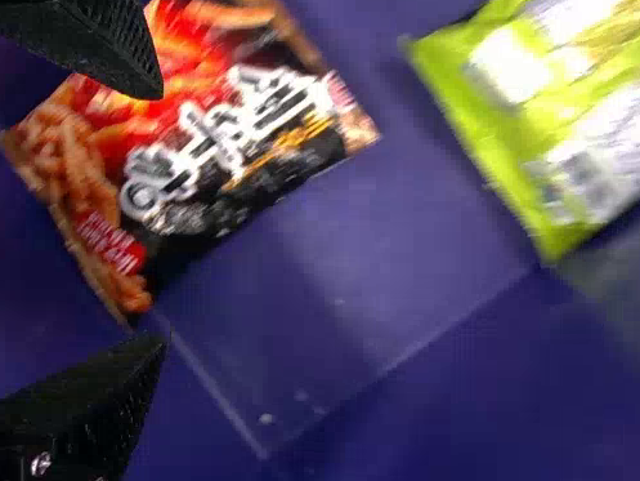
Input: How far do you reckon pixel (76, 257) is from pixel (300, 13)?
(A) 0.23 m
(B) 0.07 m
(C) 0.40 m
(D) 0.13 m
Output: (A) 0.23 m
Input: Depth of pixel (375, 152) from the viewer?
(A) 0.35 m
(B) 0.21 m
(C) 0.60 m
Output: (A) 0.35 m
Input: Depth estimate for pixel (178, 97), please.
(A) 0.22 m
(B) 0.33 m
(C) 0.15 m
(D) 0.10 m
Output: (B) 0.33 m
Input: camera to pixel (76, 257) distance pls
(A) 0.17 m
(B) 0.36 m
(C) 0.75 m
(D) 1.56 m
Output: (B) 0.36 m
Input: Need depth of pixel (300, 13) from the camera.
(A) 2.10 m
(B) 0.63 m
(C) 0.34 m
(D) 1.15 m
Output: (C) 0.34 m
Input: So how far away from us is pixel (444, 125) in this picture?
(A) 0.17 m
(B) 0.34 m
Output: (B) 0.34 m
